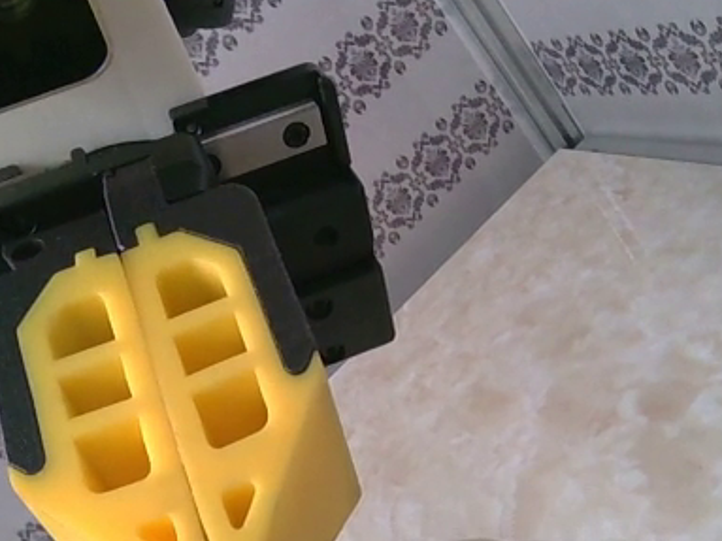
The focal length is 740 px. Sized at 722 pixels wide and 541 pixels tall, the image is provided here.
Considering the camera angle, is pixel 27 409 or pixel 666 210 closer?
pixel 27 409

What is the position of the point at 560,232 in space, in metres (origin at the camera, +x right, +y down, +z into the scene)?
(0.185, -0.034, 0.709)

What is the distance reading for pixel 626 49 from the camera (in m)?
0.69

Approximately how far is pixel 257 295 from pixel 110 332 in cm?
2.7

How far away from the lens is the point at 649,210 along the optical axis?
2.113 feet

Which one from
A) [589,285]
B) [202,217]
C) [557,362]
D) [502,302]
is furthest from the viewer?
[502,302]

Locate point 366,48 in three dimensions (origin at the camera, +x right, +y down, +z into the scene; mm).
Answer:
(5, -225, 783)

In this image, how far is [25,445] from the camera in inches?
4.23

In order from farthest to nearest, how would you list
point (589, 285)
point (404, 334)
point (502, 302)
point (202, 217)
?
point (404, 334)
point (502, 302)
point (589, 285)
point (202, 217)

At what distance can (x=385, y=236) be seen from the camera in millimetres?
834

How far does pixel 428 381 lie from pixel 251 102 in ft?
1.75

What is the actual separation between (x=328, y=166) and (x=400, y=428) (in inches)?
19.89

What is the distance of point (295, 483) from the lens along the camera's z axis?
106mm

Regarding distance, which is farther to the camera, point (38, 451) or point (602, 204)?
point (602, 204)

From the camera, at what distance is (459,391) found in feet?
2.06

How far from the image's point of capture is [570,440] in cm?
50.8

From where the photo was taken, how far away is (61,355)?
11.9 cm

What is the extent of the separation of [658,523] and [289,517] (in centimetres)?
37.9

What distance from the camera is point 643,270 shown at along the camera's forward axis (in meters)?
0.59

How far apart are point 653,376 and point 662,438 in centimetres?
5.6

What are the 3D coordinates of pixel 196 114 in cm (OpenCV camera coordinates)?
(-3.4, -3.2, 15.5)

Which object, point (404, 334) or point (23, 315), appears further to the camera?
point (404, 334)

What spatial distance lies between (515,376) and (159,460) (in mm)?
518
